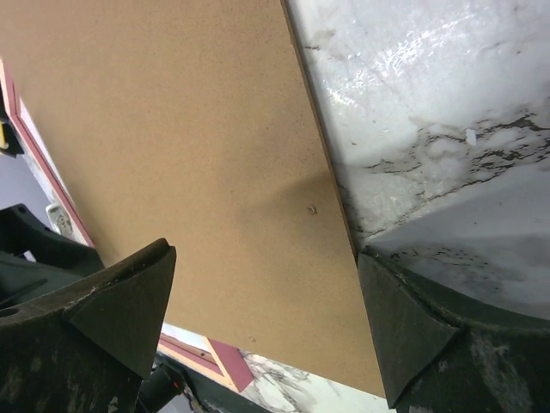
Prompt: sideways offset the brown backing board at pixel [173, 114] vs gripper
A: 5.2 cm left
B: 5.2 cm right
Response: A: 5.2 cm left

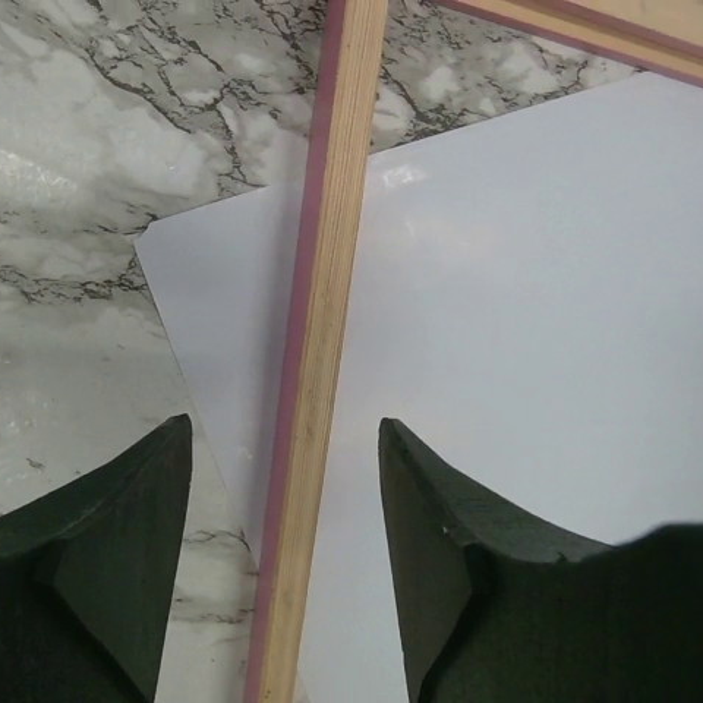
Prompt: sideways offset the white sheet at pixel [561, 318] vs gripper
A: 12.3 cm right
B: 12.3 cm left
Response: A: 12.3 cm right

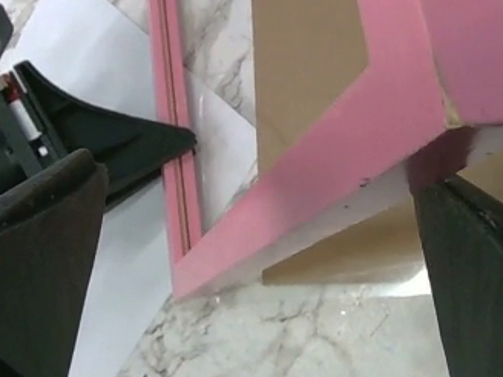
Prompt: sideways offset the paper at pixel [78, 39] vs gripper
A: 16.8 cm left
B: 16.8 cm right
Response: A: 16.8 cm left

